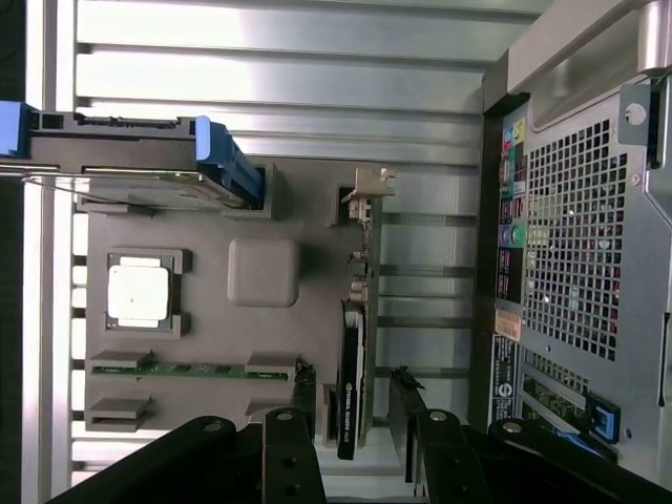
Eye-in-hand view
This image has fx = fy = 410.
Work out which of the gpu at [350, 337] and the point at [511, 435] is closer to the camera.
The point at [511, 435].
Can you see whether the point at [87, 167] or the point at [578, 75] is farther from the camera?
The point at [578, 75].
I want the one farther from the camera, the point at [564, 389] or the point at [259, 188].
The point at [259, 188].
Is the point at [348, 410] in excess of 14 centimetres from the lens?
Yes.
